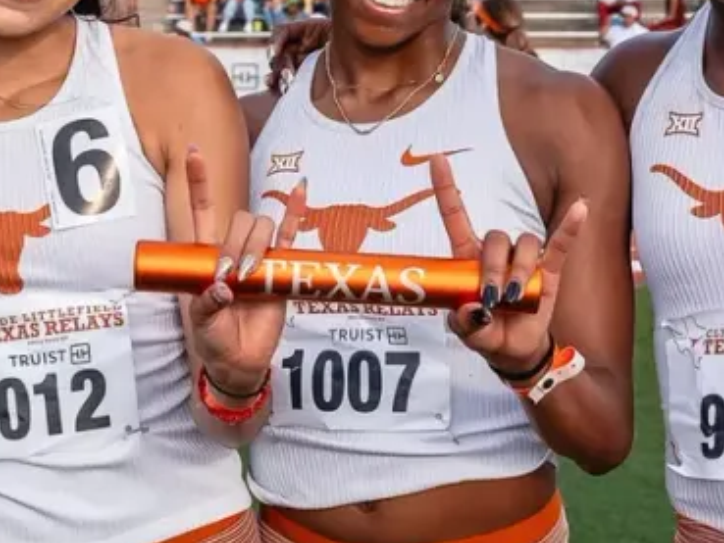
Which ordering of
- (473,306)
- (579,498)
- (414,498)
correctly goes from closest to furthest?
(473,306)
(414,498)
(579,498)

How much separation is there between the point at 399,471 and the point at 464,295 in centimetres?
55

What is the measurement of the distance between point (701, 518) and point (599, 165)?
0.57 m

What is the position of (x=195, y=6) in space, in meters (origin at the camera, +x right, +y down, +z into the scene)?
(-2.01, -3.20, 19.36)

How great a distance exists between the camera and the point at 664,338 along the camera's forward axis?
267 cm

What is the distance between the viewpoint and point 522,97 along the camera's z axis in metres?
2.69

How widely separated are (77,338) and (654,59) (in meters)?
1.10

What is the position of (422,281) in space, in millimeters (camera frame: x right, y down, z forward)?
(77, 12, 2103)

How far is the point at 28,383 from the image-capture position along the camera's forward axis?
7.95ft

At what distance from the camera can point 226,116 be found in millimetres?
2553

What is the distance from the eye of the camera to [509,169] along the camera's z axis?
8.59 feet

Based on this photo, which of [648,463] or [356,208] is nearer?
[356,208]

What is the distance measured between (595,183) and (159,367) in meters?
0.75

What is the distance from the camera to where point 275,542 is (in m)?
2.67

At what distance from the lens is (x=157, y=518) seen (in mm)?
2468

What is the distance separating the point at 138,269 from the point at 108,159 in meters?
0.41

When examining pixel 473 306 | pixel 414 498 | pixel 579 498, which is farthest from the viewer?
pixel 579 498

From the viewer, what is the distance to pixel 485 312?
7.06 feet

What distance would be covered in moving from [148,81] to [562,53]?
53.8 ft

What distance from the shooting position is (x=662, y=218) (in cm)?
257

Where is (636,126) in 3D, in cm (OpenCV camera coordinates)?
(45, -24, 268)
